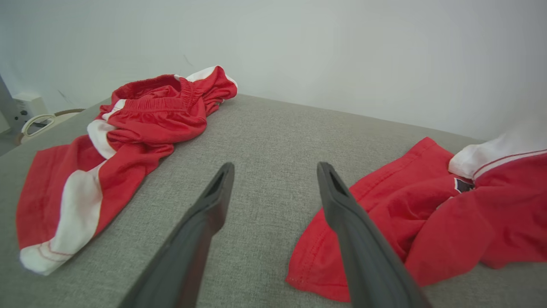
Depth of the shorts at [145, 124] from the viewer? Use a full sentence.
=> The depth of the shorts at [145, 124] is 22.2 cm.
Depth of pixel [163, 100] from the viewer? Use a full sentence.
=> The depth of pixel [163, 100] is 23.8 cm.
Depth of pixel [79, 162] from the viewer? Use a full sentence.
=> The depth of pixel [79, 162] is 18.9 cm.
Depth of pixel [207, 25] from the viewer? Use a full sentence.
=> The depth of pixel [207, 25] is 52.9 cm.
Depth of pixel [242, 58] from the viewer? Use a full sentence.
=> The depth of pixel [242, 58] is 56.3 cm.
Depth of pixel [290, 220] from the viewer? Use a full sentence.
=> The depth of pixel [290, 220] is 19.0 cm.
